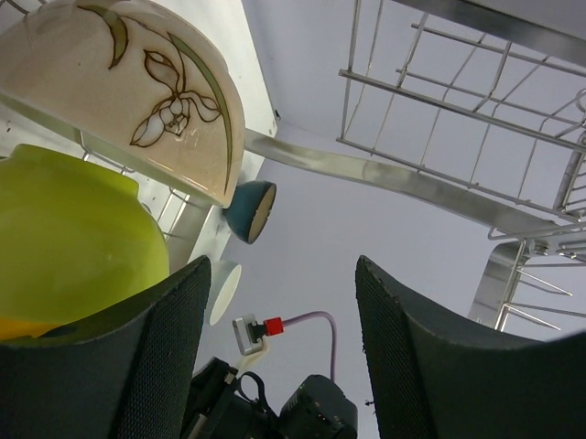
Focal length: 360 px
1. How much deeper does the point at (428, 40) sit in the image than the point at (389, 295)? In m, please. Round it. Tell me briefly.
Close to 0.28 meters.
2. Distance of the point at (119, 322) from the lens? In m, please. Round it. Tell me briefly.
Around 0.08 meters.
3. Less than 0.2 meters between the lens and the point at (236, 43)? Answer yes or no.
No
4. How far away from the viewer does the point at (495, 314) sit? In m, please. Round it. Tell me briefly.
Maybe 0.29 meters.
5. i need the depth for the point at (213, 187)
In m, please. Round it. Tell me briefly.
Estimated at 0.15 meters.
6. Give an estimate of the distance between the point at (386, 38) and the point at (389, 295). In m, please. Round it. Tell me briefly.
Best guess: 0.39 meters.
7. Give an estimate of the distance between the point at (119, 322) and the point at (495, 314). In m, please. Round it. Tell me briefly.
Around 0.30 meters.
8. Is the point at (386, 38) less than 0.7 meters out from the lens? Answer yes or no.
Yes
